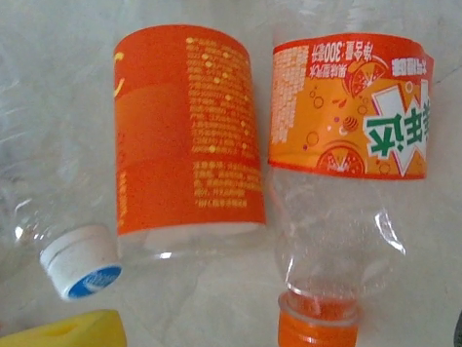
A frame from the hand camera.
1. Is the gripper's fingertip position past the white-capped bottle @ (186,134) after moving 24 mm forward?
No.
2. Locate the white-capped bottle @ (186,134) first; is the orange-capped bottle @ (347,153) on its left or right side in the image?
right
